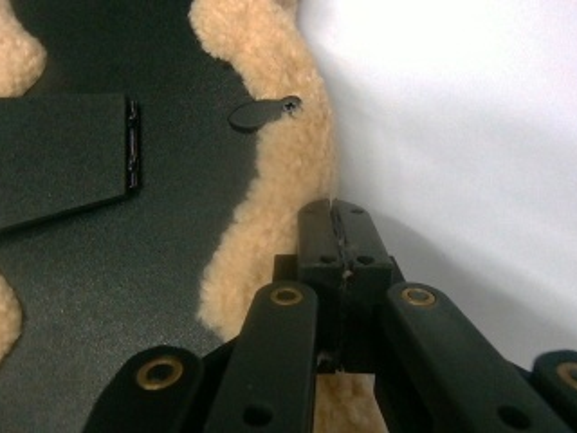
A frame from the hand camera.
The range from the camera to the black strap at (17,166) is 13.4 centimetres.
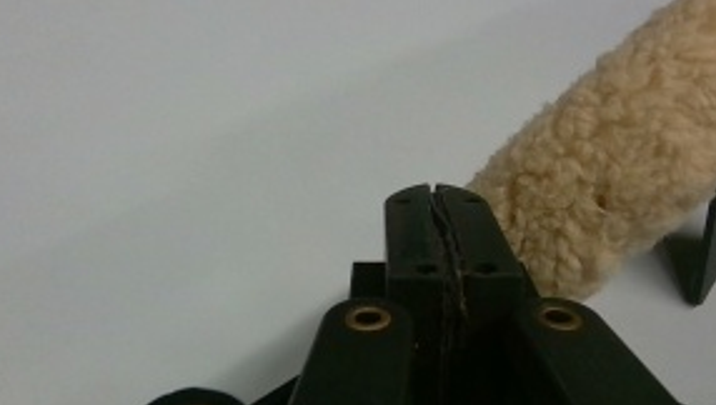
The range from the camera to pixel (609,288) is 20.8 centimetres.
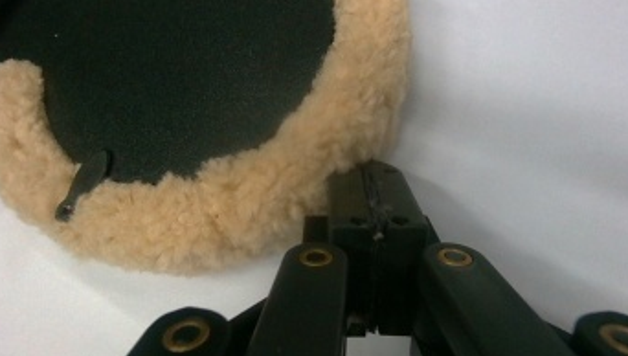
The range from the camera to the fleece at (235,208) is 9.5 centimetres.
